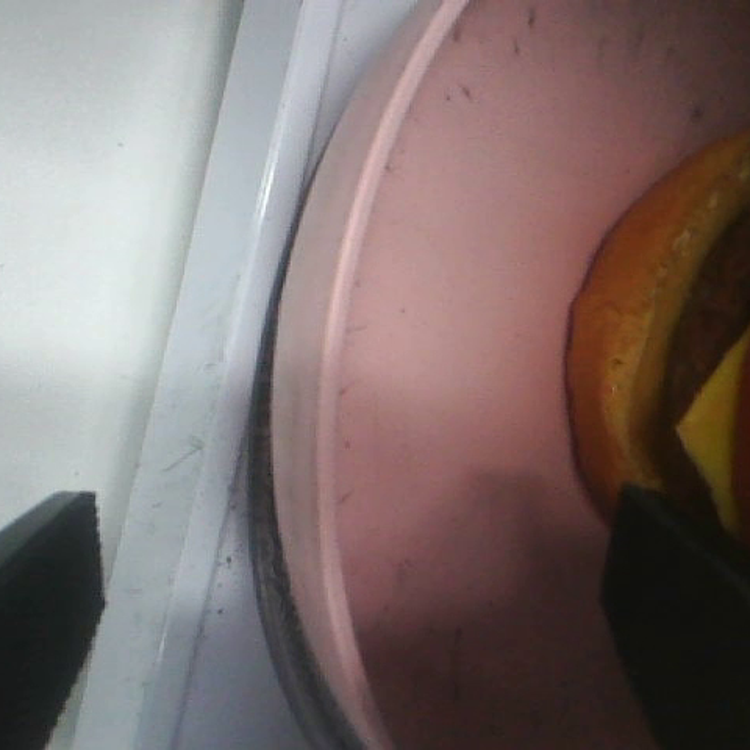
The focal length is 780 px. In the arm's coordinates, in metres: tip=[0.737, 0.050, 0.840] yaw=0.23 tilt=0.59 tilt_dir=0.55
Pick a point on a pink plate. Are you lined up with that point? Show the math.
Pink plate: at (508, 124)
Where the gripper would land: (324, 526)
Gap right in the image ≈ 0.071 m
Gap up in the image ≈ 0.070 m
Image right, in the arm's axes = (cos(yaw), sin(yaw)) = (cos(0.23), sin(0.23)) = (0.974, 0.228)
Image up, in the arm's axes = (-sin(yaw), cos(yaw)) = (-0.228, 0.974)
Move = gap right * image right + gap up * image up = 0.071 * (0.974, 0.228) + 0.070 * (-0.228, 0.974) = (0.053, 0.084) m
New position = tip + move = (0.737, 0.050) + (0.053, 0.084) = (0.790, 0.134) m
Length of the move = sqrt(0.053^2 + 0.084^2) = 0.099 m
Lined up (within 0.02 m)? 0.099 >= 0.02, so no
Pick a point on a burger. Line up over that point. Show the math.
Burger: at (710, 347)
Where the gripper would land: (324, 526)
Gap right in the image ≈ 0.106 m
Gap up in the image ≈ 0.019 m
Image right, in the arm's axes = (cos(yaw), sin(yaw)) = (cos(0.23), sin(0.23)) = (0.974, 0.228)
Image up, in the arm's axes = (-sin(yaw), cos(yaw)) = (-0.228, 0.974)
Move = gap right * image right + gap up * image up = 0.106 * (0.974, 0.228) + 0.019 * (-0.228, 0.974) = (0.099, 0.043) m
New position = tip + move = (0.737, 0.050) + (0.099, 0.043) = (0.836, 0.093) m
Length of the move = sqrt(0.099^2 + 0.043^2) = 0.108 m
Lined up already (within 0.02 m)? 0.108 >= 0.02, so no
